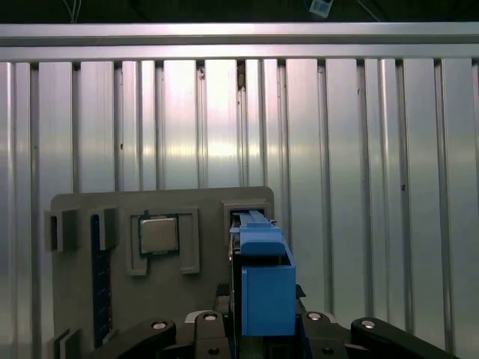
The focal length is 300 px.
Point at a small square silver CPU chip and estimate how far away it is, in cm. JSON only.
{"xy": [159, 237], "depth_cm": 26.7}
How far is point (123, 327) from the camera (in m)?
0.272
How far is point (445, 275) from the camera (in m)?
0.296
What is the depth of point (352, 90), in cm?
29.6
